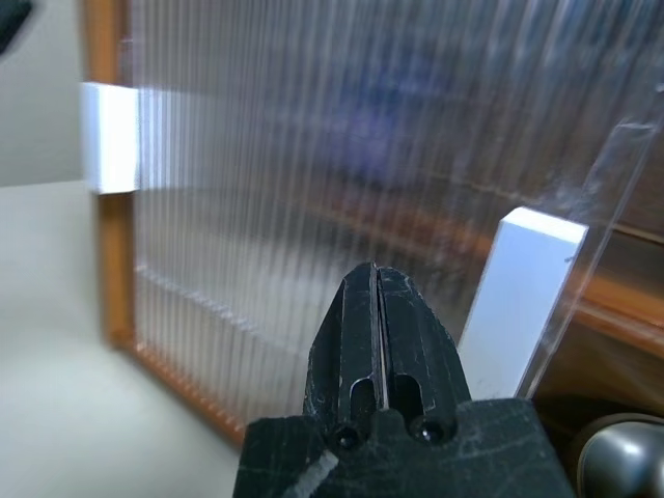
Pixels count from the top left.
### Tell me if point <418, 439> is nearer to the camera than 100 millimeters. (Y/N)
Y

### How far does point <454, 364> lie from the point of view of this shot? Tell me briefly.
From the viewpoint of this photo, point <454, 364> is 74 millimeters away.

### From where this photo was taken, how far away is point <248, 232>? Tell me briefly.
The camera is separated from point <248, 232> by 194 millimeters.

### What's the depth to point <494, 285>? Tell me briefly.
Along the camera's viewing axis, point <494, 285> is 110 millimeters out.

